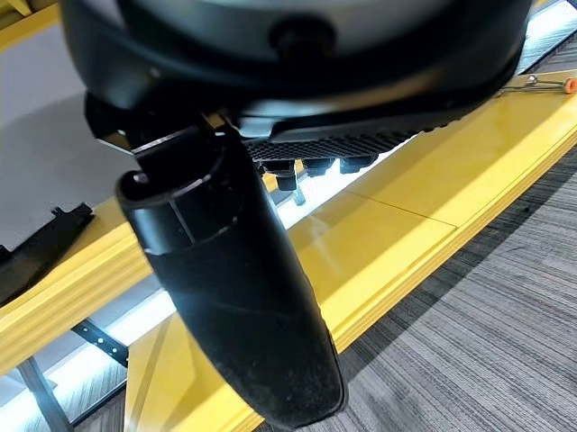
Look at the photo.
In the real scene, pixel column 479, row 399 and pixel column 443, row 372 are separated by 7.0 cm, point to point.
Pixel column 565, row 299 and pixel column 509, row 283 are 9.6 cm apart.
Seen from the camera, of pixel column 565, row 299 and pixel column 526, row 224 the further one is pixel column 526, row 224.
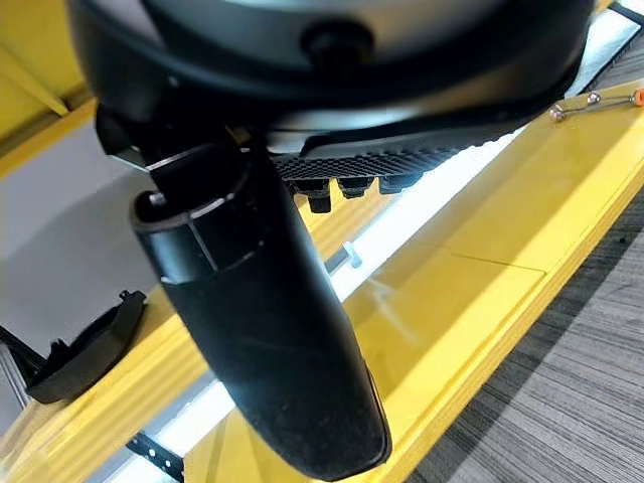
In the real scene, pixel column 601, row 162 and pixel column 514, row 398 are separated by 55.9 cm, point to point.
Pixel column 43, row 132 and pixel column 171, row 451 are 78.4 cm apart.
Seen from the camera, of pixel column 601, row 162 and pixel column 15, row 438 the further one is pixel column 601, row 162.
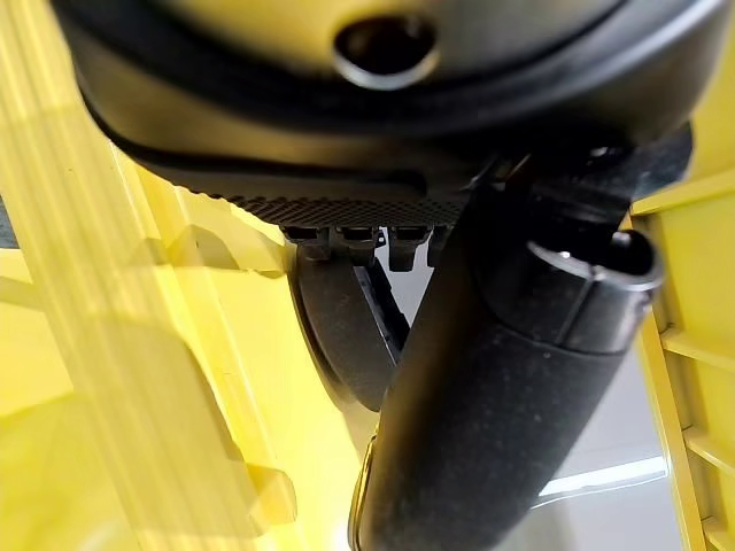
In the real scene, pixel column 695, row 32 and pixel column 148, row 456 are separated by 15.7 cm, point to point.
Pixel column 422, row 449 and pixel column 156, row 416 are 8.9 cm apart.
Seen from the camera, of pixel column 695, row 32 and pixel column 438, row 234 the further one is pixel column 438, row 234.
